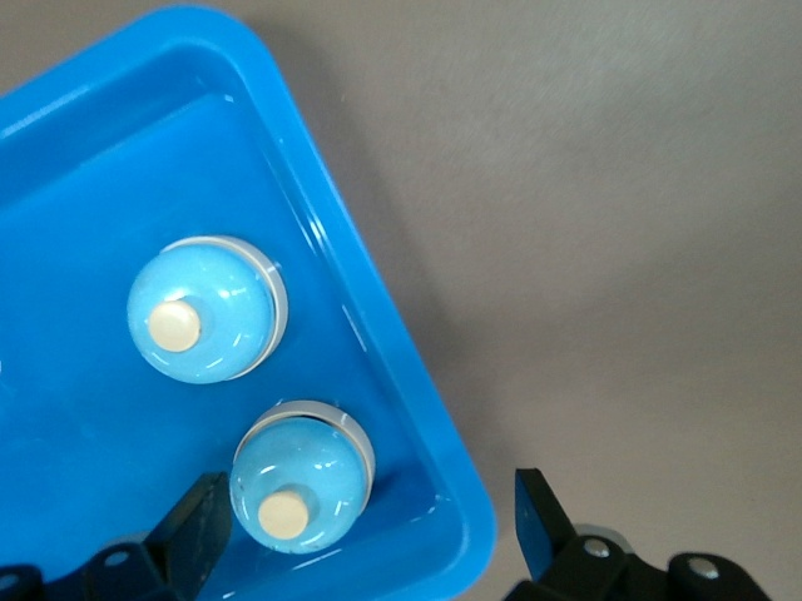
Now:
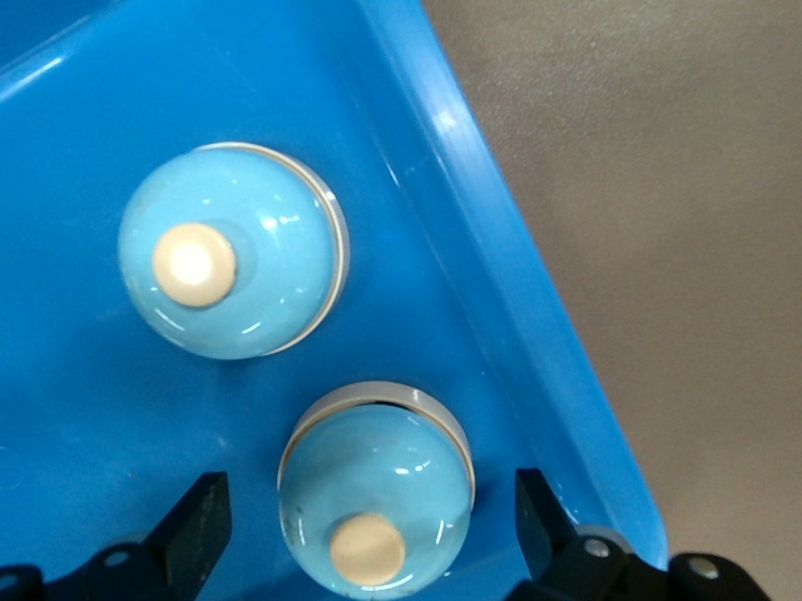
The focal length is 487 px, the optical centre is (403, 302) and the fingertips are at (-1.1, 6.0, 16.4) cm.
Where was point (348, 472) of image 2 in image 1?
[276, 463]
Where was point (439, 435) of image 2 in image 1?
[344, 440]
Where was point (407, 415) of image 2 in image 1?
[322, 425]
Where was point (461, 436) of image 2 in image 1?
[365, 442]
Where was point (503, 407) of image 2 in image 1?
[397, 422]
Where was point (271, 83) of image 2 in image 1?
[233, 191]
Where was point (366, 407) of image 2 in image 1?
[294, 419]
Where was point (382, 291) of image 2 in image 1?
[312, 334]
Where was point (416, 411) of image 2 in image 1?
[330, 423]
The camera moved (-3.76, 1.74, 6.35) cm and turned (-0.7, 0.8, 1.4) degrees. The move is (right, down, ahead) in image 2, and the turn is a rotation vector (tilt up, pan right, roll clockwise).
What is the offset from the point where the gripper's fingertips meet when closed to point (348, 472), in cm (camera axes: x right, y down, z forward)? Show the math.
Match in image 1: (276, 463)
Lens distortion: small
Corrected for the turn = (276, 463) rotated by (0.7, -0.8, -1.4) degrees = (273, 460)
Shift in x = 273 - 348 = -75 px
Pixels from centre = 273 - 403 = -130 px
Depth = (focal length × move right - pixels from centre × move ahead) / shift = (487 × (-3.76) - (-130) × 6.35) / (-75) = (-1831.12 - (-825.5)) / (-75) = -1005.62 / (-75) = 13.4 cm
Right of the camera = (x - centre x) × depth / focal length = (348 - 403) × 13.4 / 487 = -1.5 cm
Down from the camera = (y - centre y) × depth / focal length = (472 - 302) × 13.4 / 487 = 4.7 cm
Offset = (right, down, depth) - fingertips = (-1.5, 4.7, 13.4) - (-1.1, 6.0, 16.4) = (-0.4, -1.3, -3.0) cm
Between the fingers? maybe
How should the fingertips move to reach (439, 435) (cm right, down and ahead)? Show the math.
Match in image 1: (344, 440)
Lens distortion: small
Corrected for the turn = (344, 440) rotated by (0.7, -0.8, -1.4) degrees = (341, 435)
Shift in x = 341 - 439 = -98 px
Pixels from centre = 341 - 403 = -62 px
Depth = (focal length × move right - pixels from centre × move ahead) / shift = (487 × (-3.76) - (-62) × 6.35) / (-98) = (-1831.12 - (-393.7)) / (-98) = -1437.42 / (-98) = 14.7 cm
Right of the camera = (x - centre x) × depth / focal length = (439 - 403) × 14.7 / 487 = 1.1 cm
Down from the camera = (y - centre y) × depth / focal length = (435 - 302) × 14.7 / 487 = 4.0 cm
Offset = (right, down, depth) - fingertips = (1.1, 4.0, 14.7) - (-1.1, 6.0, 16.4) = (2.2, -2.0, -1.7) cm
Between the fingers? no
